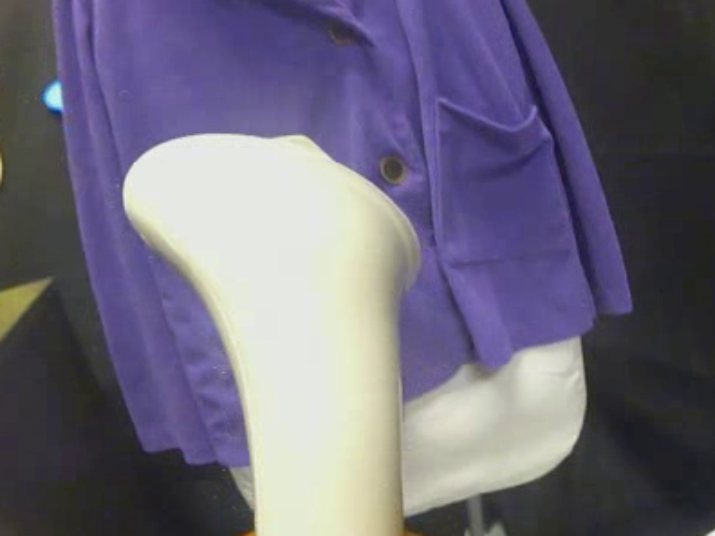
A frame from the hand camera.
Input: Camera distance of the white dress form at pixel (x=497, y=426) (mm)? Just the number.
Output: 522
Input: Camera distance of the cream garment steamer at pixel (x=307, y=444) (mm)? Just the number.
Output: 115
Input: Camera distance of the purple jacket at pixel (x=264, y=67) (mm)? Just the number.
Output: 423
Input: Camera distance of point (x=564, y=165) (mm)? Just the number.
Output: 504
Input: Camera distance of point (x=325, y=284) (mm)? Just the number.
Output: 129
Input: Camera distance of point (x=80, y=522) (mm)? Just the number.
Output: 369
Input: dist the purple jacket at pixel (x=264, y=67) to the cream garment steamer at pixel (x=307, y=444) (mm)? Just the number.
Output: 382
